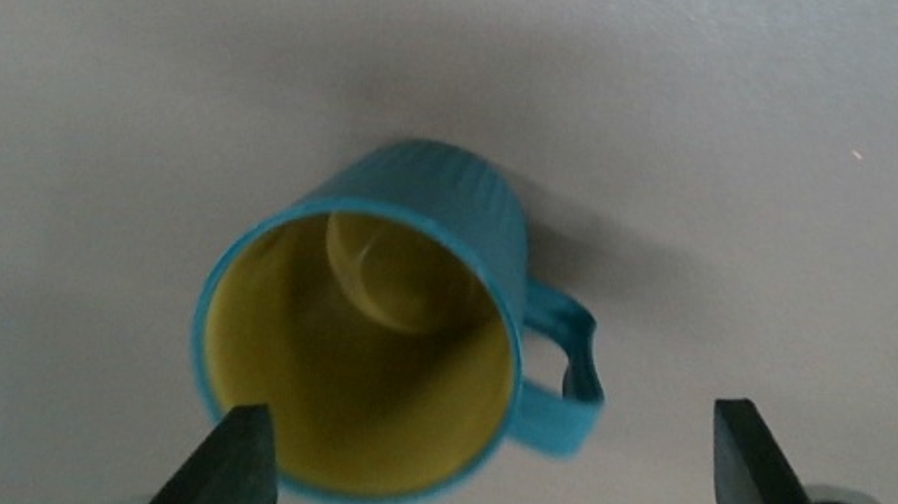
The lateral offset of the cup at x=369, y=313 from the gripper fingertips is 5.3cm to the left.
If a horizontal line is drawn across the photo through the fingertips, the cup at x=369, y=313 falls above it.
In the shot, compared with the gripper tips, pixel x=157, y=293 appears higher.
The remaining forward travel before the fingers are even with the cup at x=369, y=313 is 11.5cm.
